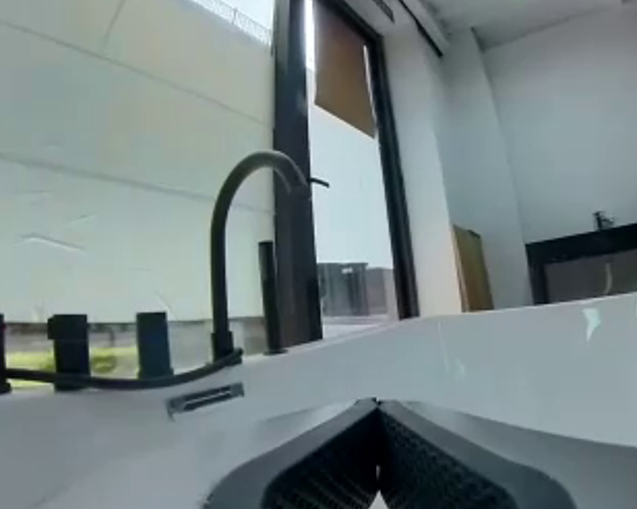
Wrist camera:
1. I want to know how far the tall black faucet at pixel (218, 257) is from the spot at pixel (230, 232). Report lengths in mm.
611 mm
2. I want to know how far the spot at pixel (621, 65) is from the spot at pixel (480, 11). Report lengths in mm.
1180 mm
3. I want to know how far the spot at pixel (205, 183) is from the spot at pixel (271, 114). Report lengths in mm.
463 mm
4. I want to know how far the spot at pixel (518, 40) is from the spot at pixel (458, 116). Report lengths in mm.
924 mm
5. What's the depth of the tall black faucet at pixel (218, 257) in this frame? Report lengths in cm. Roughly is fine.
46 cm
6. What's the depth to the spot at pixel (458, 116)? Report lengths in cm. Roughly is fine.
210 cm
